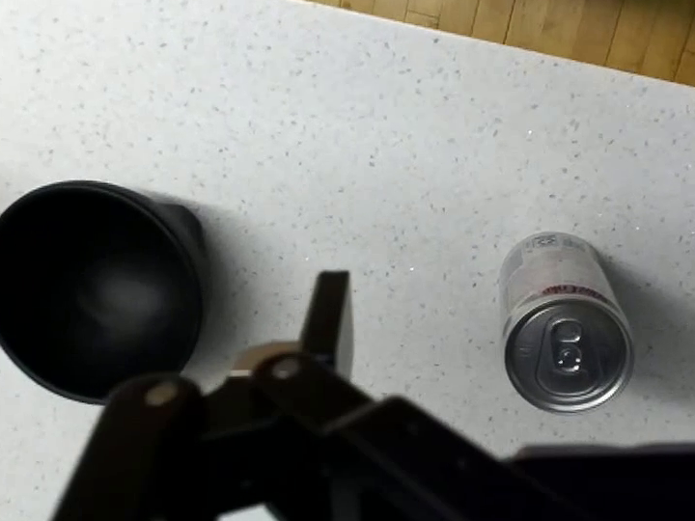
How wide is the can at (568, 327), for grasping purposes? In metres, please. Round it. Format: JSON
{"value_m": 0.05}
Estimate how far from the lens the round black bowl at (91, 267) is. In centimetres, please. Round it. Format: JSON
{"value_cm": 41}
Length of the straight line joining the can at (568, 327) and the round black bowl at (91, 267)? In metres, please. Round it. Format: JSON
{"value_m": 0.27}
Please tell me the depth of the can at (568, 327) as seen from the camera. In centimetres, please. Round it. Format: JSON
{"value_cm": 30}
